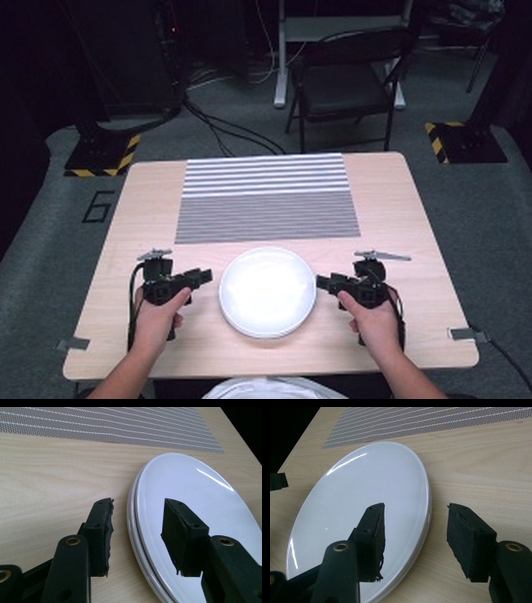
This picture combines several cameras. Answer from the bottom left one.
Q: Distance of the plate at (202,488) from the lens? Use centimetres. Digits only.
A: 26.3
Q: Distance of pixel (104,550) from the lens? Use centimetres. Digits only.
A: 7.8
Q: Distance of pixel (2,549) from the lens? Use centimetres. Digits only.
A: 11.8
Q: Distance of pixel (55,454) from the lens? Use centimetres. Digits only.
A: 17.3
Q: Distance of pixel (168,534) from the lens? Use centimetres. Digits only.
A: 9.7
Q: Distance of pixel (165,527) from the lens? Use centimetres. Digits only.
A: 10.1
